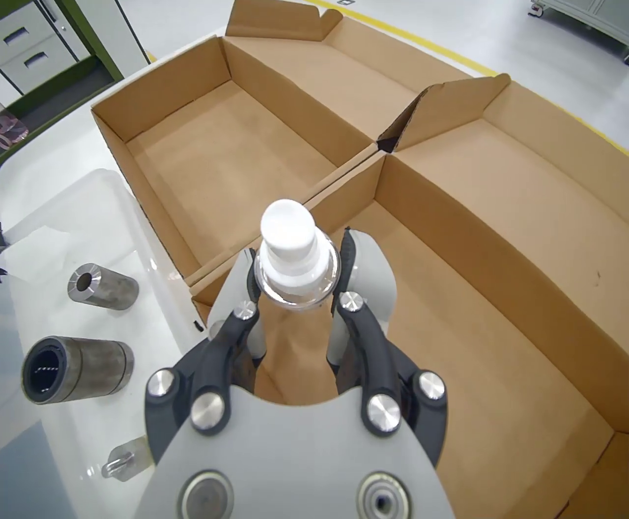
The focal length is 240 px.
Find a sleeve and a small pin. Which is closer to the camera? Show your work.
Sleeve: pixel (102, 287), depth ≈ 21.7 cm
Small pin: pixel (122, 462), depth ≈ 15.7 cm
Compare the depths: 15.7 < 21.7
Answer: small pin
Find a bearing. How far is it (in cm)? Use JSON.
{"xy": [76, 361], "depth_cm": 17.5}
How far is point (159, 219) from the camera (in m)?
0.24
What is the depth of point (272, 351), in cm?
21.8
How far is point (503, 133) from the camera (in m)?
0.28
